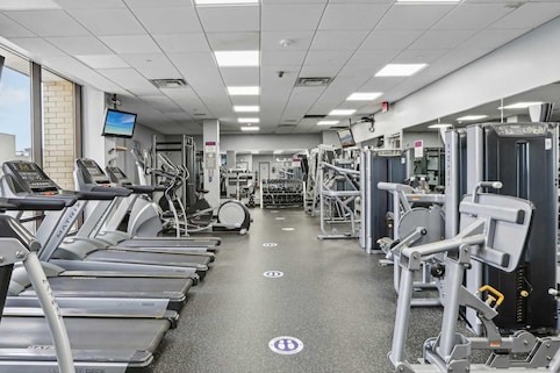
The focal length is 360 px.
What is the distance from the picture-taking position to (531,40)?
4603mm

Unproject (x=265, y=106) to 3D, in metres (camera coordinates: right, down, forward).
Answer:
(-0.38, -2.00, 9.02)

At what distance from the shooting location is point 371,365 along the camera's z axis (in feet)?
7.27

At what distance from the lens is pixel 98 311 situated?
8.46 feet

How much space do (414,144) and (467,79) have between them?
9.56 feet

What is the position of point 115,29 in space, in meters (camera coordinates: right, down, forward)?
(-1.90, -1.81, 4.01)

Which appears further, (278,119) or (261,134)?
(261,134)

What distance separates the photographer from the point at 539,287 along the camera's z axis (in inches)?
102

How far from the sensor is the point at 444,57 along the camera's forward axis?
18.2ft

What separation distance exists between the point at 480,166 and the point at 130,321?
8.49 ft

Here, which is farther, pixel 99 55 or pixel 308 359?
pixel 99 55

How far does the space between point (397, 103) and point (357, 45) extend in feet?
14.5

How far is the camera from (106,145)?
684 centimetres

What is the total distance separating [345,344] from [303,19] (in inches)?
127

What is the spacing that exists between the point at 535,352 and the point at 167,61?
16.9 feet

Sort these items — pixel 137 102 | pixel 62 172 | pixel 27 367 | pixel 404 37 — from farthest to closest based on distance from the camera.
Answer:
pixel 137 102 > pixel 62 172 > pixel 404 37 > pixel 27 367

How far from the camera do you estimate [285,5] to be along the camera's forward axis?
3.58 meters

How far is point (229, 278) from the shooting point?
13.0ft

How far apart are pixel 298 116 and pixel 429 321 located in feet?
27.7

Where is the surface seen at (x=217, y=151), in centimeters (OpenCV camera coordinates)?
(-186, -104, 1066)

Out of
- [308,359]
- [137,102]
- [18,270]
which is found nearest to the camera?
[308,359]

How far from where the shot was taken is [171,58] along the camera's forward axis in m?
5.11

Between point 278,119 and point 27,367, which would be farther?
point 278,119
